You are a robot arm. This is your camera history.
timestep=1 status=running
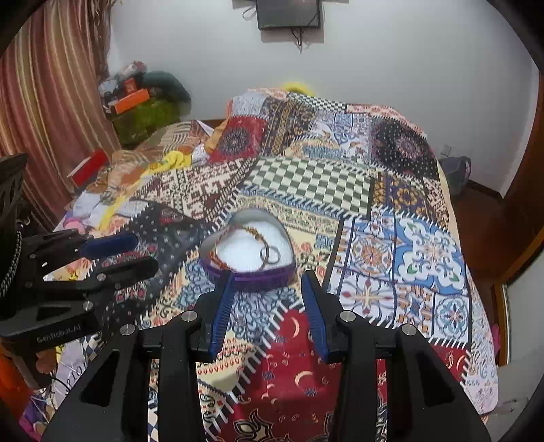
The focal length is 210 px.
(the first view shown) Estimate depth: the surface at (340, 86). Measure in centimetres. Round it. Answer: About 111 centimetres from the camera.
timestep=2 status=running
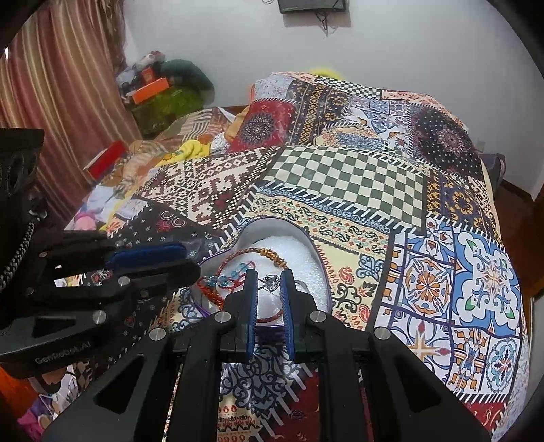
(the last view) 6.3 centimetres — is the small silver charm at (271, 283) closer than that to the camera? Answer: no
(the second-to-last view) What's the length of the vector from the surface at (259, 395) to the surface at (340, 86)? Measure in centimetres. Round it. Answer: It comes to 153 centimetres.
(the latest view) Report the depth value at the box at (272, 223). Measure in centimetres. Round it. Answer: It's 18 centimetres away.
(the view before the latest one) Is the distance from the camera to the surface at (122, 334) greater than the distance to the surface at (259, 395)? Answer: no
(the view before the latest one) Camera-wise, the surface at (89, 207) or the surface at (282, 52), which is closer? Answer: The surface at (89, 207), I think.
